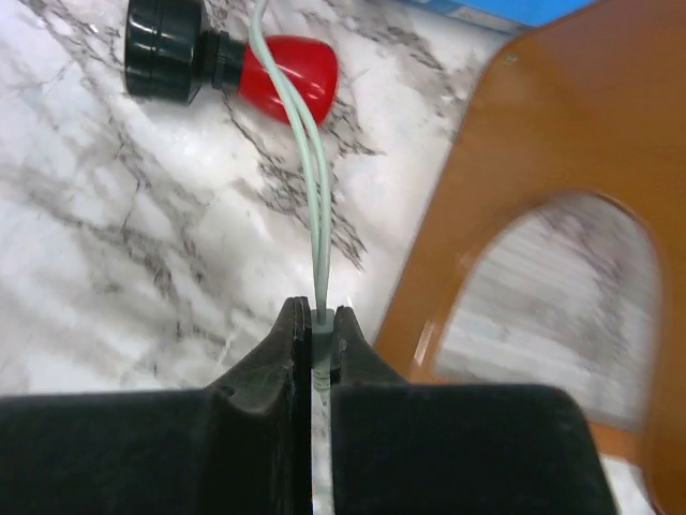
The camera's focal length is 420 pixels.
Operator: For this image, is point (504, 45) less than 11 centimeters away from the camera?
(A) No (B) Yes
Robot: (A)
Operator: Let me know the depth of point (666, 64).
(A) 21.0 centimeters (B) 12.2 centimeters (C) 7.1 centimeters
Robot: (B)
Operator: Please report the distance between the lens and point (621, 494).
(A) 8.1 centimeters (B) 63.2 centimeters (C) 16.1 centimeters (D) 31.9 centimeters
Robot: (D)
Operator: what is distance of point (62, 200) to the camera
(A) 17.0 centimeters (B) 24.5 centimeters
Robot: (A)
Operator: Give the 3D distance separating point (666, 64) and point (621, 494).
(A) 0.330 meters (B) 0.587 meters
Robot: (A)
